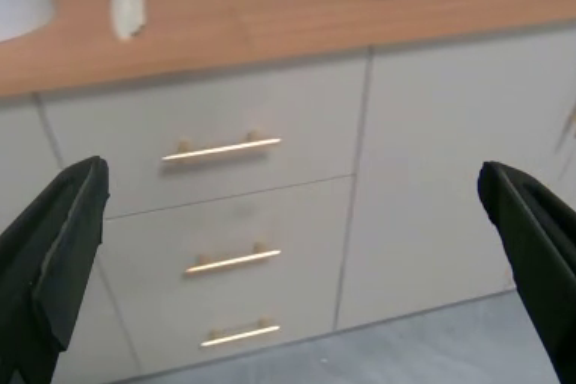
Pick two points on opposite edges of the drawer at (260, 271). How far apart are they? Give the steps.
Real size ≈ 39.1 cm
Opposite edges: (115, 299), (340, 257)
Apparent size = √((340 − 115)² + (299 − 257)²) = 229 px
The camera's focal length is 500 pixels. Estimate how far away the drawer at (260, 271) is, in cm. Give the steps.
Distance = focal length × real size / apparent size = 500 × 39.1 / 229 = 85.4 cm
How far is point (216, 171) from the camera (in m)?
0.688
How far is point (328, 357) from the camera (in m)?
1.113
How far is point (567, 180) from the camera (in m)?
0.923
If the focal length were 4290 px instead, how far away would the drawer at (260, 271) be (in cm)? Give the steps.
Distance = focal length × real size / apparent size = 4290 × 39.1 / 229 = 732.5 cm
